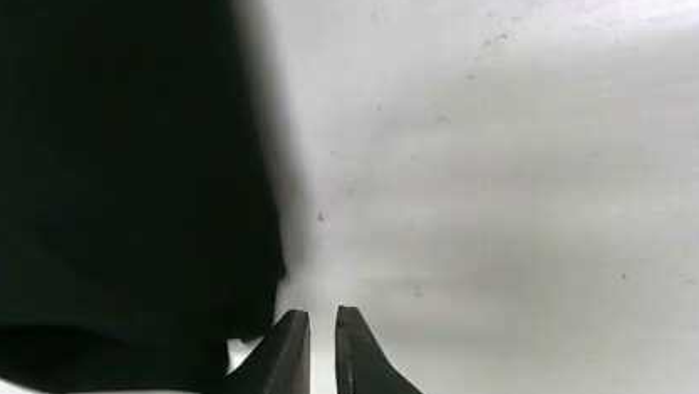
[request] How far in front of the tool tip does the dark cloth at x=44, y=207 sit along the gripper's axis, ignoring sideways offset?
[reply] 2.2 inches from the fingertips.
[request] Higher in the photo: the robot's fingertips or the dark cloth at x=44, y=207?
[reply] In the photo, the dark cloth at x=44, y=207 appears higher than the robot's fingertips.
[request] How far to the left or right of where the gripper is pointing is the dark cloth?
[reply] Probably 3.4 inches left.
